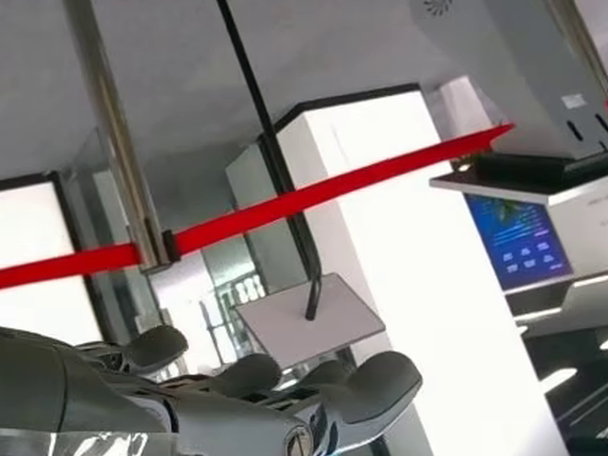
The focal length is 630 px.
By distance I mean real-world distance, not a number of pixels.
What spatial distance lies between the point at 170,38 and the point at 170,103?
646 mm

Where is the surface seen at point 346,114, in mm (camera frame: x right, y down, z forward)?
(247, -690, 3799)

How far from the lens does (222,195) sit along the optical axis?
175.58 inches

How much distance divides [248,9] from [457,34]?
112.7cm

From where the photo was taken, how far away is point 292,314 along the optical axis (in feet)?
5.039

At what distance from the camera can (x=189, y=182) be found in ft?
13.987

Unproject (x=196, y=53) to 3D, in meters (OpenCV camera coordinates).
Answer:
(-0.444, -0.719, 2.531)

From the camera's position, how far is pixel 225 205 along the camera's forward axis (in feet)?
14.608

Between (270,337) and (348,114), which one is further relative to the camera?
(348,114)

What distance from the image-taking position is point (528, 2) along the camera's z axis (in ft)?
4.639

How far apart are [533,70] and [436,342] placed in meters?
2.388

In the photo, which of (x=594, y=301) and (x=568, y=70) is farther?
(x=594, y=301)

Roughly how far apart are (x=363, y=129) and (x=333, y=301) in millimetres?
2398

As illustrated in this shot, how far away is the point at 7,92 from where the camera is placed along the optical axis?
2201 mm

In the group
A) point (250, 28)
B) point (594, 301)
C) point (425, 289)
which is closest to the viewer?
point (250, 28)

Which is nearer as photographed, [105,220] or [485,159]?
[485,159]

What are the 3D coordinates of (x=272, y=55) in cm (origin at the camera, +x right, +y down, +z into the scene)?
(-15.0, -78.6, 283.6)

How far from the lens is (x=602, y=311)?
7.536 m

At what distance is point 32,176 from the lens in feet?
10.318

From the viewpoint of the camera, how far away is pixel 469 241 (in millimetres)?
3860

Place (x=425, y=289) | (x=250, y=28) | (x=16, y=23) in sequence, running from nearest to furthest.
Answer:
(x=16, y=23)
(x=250, y=28)
(x=425, y=289)

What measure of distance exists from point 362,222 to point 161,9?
5.848 feet

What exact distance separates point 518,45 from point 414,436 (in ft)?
8.330
